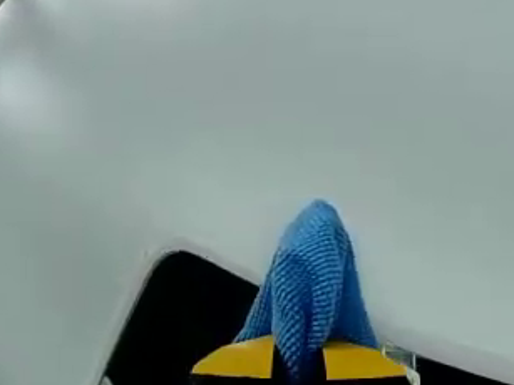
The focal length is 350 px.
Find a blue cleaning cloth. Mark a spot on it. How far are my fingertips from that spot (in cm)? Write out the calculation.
Where the fingertips would meet: at (307, 325), depth ≈ 12.8 cm
Blue cleaning cloth: at (310, 302), depth ≈ 9.9 cm
Ahead = object depth - fingertip depth = 9.9 - 12.8 = -2.9 cm
Right of the fingertips ≈ -0.2 cm
Down from the fingertips ≈ -2.0 cm
Distance = √(ahead² + right² + down²) = √((-2.9)² + (-0.2)² + (-2.0)²) = 3.5 cm
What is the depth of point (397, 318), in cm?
12.9
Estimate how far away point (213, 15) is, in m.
0.225
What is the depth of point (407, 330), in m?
0.125
